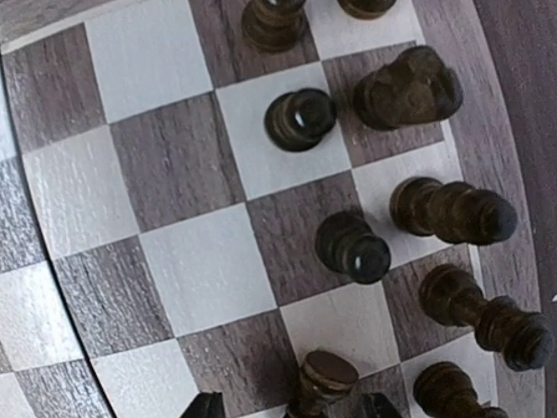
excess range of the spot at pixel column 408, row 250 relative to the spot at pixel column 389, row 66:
31 mm.
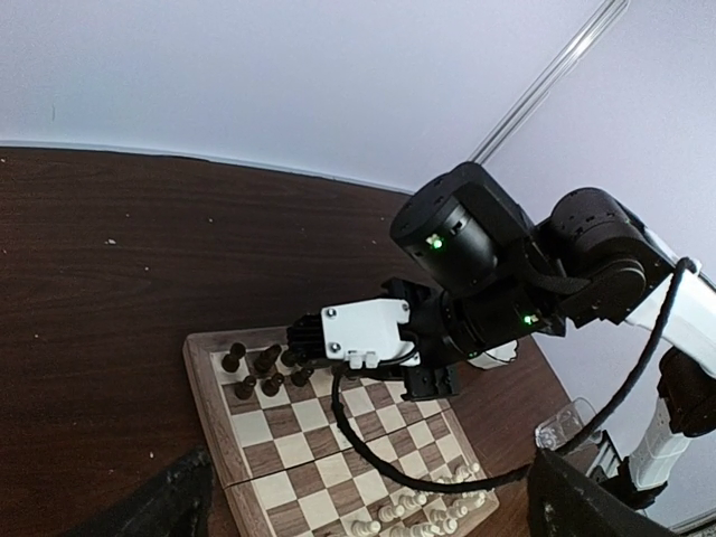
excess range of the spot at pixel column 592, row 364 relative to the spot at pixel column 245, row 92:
201 mm.
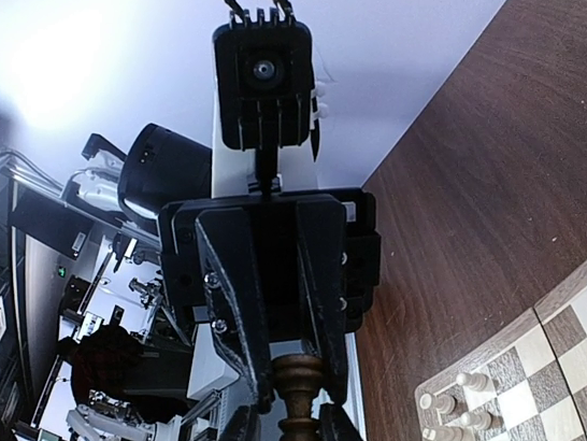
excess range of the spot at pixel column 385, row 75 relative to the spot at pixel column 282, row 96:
439 mm.
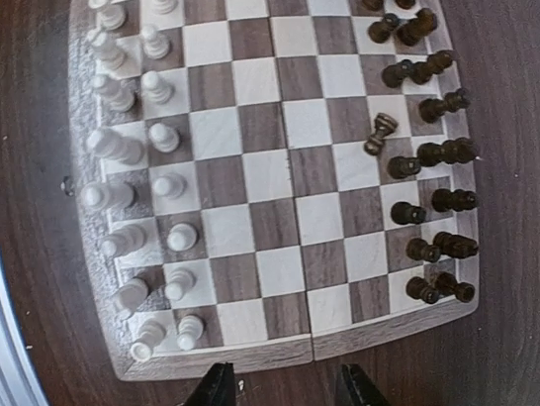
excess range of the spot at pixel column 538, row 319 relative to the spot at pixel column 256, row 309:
59 mm.
